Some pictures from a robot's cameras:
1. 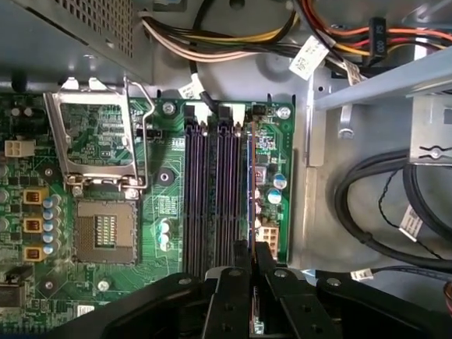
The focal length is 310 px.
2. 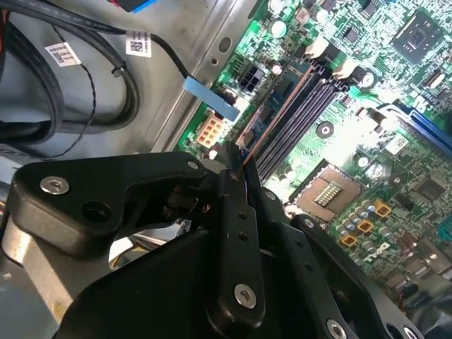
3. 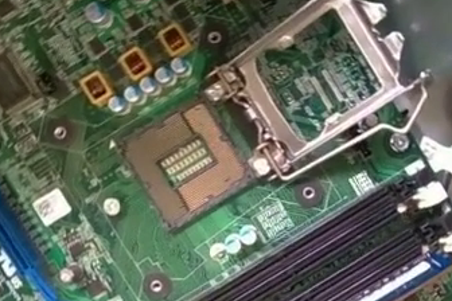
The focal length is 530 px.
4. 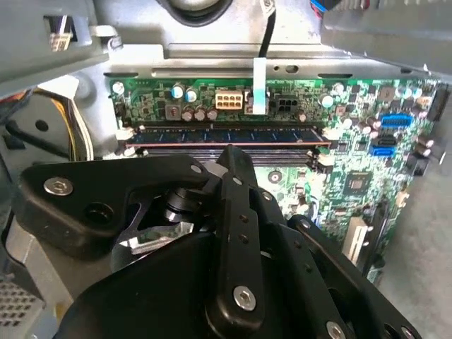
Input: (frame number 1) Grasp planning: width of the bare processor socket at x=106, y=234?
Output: 4 centimetres.
